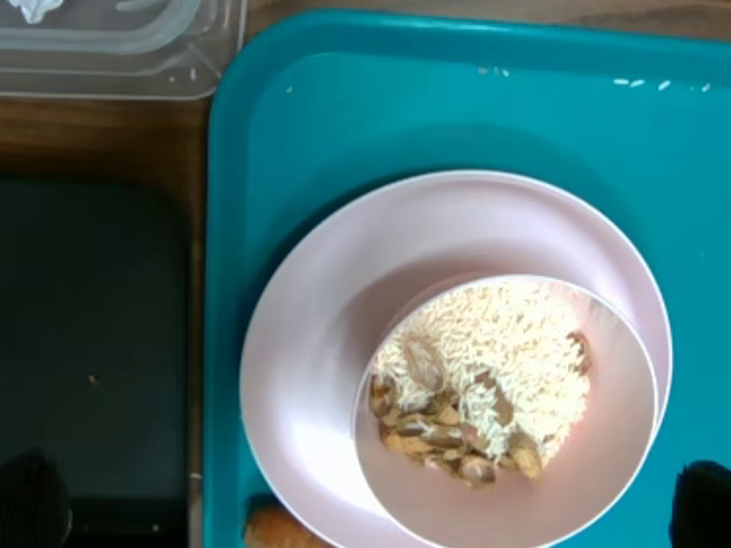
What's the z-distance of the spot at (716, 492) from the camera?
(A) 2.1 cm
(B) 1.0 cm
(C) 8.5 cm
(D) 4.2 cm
C
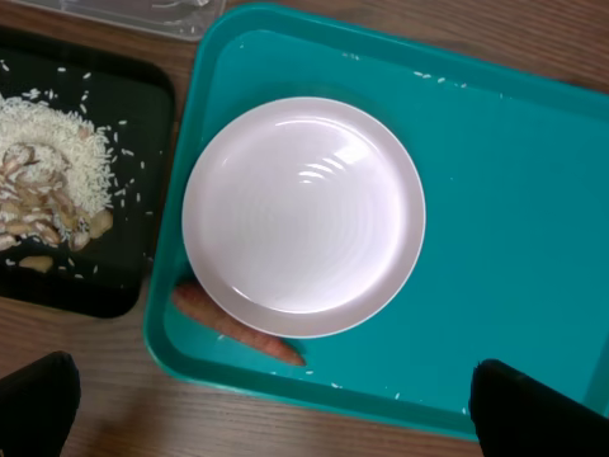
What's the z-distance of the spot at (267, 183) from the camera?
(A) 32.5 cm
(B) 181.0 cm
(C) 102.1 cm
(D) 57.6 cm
A
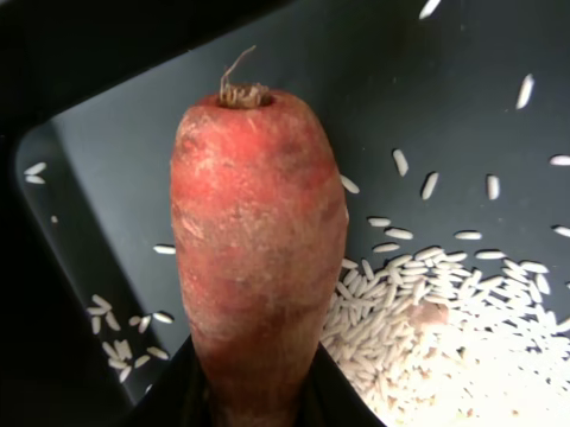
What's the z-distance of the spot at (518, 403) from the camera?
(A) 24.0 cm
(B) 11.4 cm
B
